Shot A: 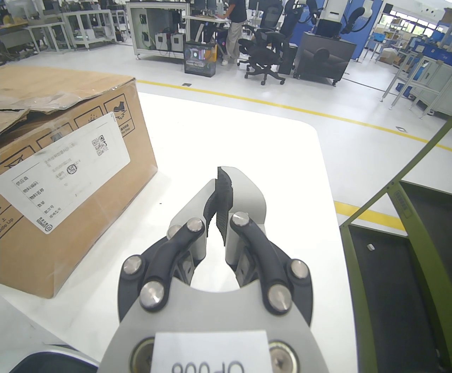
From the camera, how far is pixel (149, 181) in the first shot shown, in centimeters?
32.1
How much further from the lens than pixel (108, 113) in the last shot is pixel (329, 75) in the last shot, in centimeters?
275.0
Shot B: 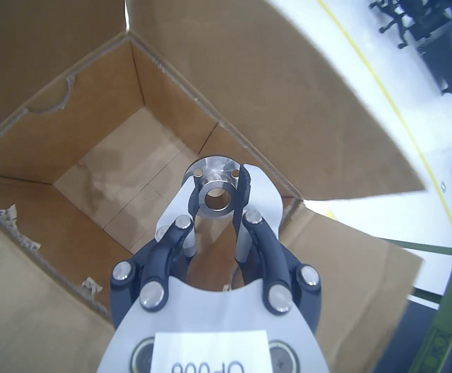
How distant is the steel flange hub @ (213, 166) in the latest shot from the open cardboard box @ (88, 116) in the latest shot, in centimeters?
23.9
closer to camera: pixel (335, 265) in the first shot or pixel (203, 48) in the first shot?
pixel (335, 265) in the first shot
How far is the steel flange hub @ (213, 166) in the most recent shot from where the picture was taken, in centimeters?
13.4
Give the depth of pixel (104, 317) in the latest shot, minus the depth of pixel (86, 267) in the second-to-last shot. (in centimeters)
-6.2
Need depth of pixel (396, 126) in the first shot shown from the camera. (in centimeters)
215.8
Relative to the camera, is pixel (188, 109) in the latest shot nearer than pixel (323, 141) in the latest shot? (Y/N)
N
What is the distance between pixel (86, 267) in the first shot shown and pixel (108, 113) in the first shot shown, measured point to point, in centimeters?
19.8
